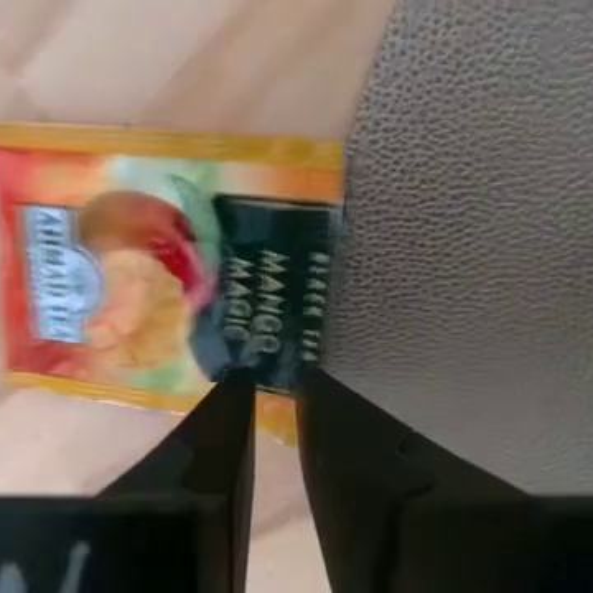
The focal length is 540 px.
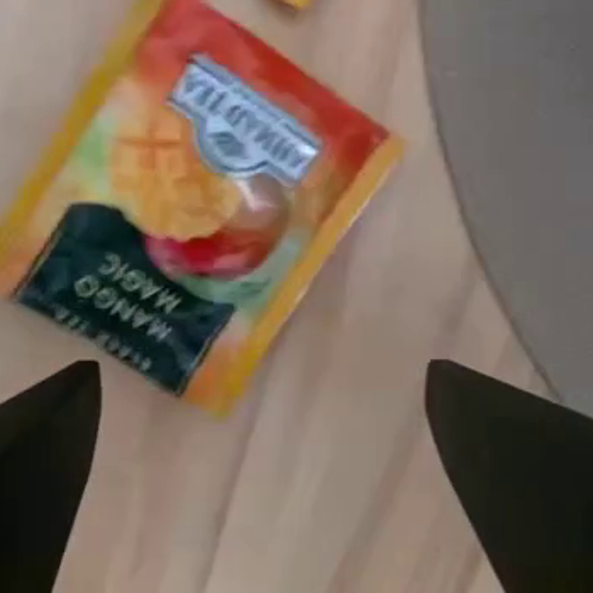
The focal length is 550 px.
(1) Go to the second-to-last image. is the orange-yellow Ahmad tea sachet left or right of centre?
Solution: left
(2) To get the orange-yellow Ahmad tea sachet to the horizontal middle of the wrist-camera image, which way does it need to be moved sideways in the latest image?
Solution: right
